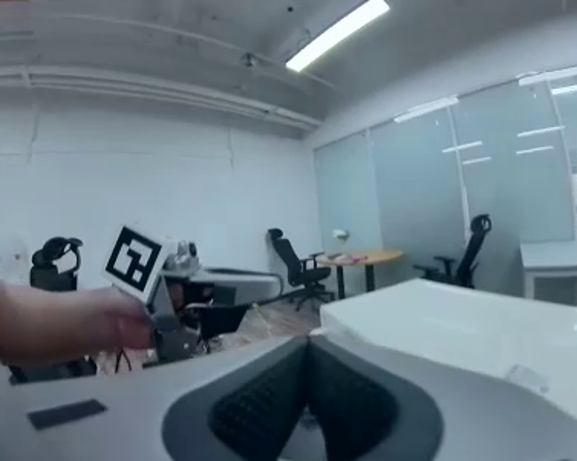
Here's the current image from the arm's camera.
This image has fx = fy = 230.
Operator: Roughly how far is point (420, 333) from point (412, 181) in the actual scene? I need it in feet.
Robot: The distance from point (420, 333) to point (412, 181) is 8.7 ft.
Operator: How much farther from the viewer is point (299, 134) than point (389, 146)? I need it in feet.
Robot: The depth gap between point (389, 146) and the farther point (299, 134) is 4.0 ft.
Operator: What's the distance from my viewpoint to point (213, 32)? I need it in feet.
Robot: The camera depth at point (213, 32) is 7.9 ft.
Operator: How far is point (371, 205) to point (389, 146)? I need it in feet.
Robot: The distance of point (371, 205) from point (389, 146) is about 2.7 ft.
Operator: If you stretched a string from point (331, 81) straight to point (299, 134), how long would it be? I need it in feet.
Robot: Taking depth into account, point (331, 81) and point (299, 134) are 3.4 ft apart.
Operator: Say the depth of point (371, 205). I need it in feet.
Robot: From the lens, point (371, 205) is about 9.7 ft away.
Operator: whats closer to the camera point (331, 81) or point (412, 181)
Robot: Of point (331, 81) and point (412, 181), the lower depth value goes to point (412, 181).
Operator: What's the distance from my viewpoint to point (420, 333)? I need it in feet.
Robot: In this image, the depth of point (420, 333) is roughly 0.9 ft.
